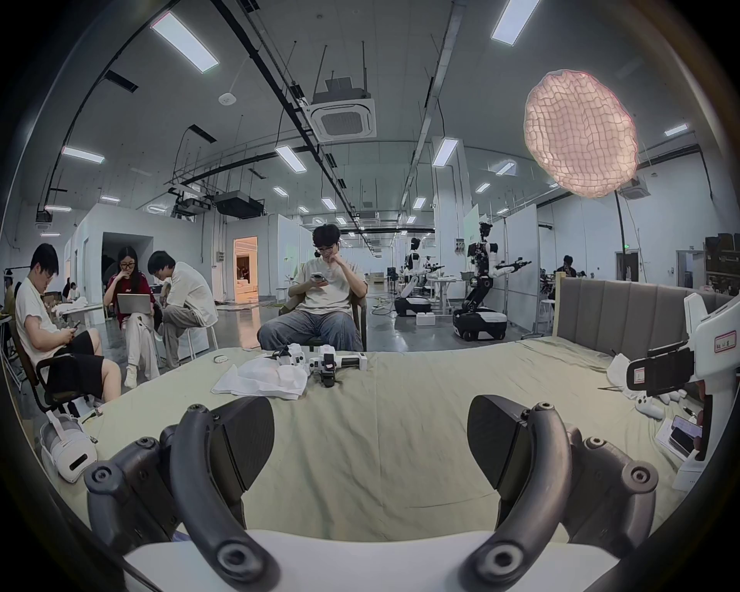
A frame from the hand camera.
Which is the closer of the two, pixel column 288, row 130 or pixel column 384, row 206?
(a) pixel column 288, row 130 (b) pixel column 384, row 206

a

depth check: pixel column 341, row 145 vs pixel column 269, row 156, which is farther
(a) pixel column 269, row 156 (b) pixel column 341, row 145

b

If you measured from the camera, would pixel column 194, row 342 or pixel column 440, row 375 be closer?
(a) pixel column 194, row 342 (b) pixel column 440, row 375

b

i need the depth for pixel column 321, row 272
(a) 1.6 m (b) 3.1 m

a

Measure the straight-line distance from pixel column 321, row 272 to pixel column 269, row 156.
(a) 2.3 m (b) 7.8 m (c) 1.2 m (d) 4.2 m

d

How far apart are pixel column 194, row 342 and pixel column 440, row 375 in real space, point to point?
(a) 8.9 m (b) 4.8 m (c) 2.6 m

c

